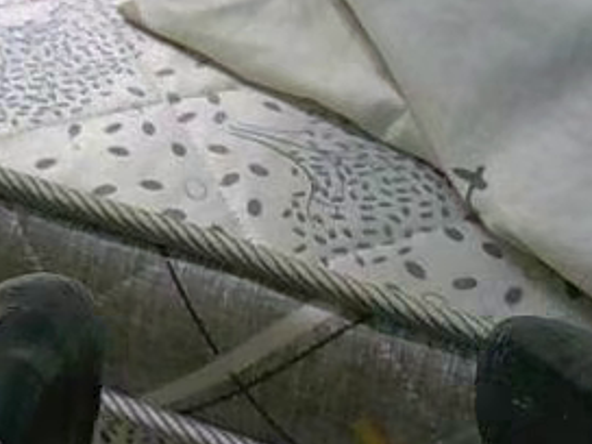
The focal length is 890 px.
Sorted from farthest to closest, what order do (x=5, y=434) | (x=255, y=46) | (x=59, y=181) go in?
(x=255, y=46) > (x=59, y=181) > (x=5, y=434)

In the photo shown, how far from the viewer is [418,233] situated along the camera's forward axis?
1.058ft

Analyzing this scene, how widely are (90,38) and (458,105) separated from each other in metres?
0.177

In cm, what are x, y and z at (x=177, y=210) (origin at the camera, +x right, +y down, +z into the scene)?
(-4.4, -0.4, 32.2)

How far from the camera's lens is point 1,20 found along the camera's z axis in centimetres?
41.1

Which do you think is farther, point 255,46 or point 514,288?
point 255,46

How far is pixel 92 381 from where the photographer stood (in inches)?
3.82

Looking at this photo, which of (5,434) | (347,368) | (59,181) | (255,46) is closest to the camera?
(5,434)

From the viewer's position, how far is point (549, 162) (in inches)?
11.64

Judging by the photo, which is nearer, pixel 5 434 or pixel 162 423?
pixel 5 434

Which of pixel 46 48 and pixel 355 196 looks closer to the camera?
pixel 355 196

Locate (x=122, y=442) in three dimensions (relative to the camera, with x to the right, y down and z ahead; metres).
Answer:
(-0.071, 0.090, 0.352)

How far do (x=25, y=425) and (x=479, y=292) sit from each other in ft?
0.819

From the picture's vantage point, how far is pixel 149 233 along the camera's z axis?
0.314 metres

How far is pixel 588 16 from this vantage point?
289mm

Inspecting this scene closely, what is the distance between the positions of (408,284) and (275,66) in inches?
4.84

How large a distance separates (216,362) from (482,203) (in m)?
0.109

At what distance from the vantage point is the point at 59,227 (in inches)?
12.56

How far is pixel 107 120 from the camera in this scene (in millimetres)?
358

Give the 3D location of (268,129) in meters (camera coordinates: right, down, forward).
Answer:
(-0.012, -0.037, 0.361)

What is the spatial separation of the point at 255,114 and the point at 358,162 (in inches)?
1.96

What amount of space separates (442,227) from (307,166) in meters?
0.058

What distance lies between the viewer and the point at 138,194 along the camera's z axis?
1.072 ft
